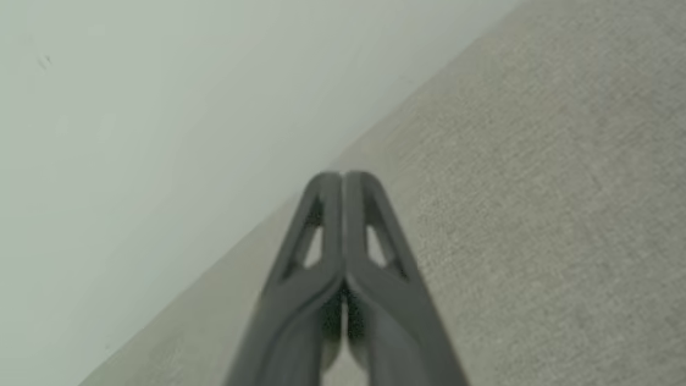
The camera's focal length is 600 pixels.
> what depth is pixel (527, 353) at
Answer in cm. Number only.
22.8
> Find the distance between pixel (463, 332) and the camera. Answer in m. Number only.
0.259
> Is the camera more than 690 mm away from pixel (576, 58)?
nope
